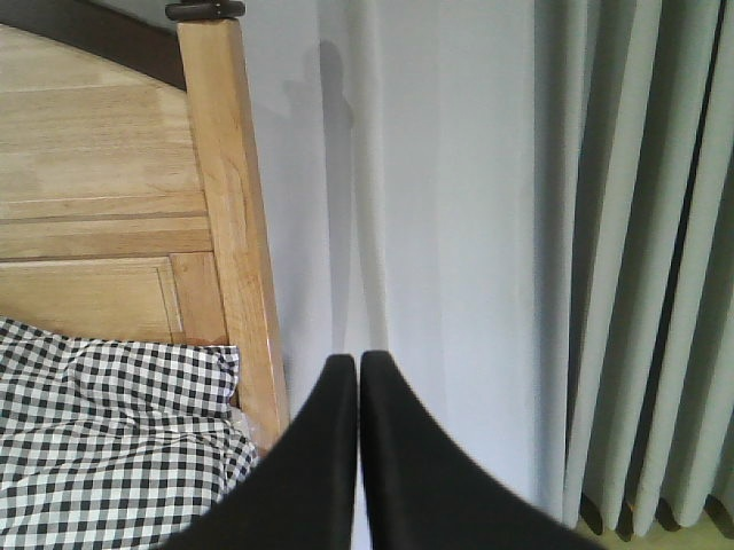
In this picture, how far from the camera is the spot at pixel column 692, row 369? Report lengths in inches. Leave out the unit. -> 42.9
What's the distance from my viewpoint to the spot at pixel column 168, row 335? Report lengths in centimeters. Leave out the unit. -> 80.8
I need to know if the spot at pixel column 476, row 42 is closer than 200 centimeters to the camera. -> Yes
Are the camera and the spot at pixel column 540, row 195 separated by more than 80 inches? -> No
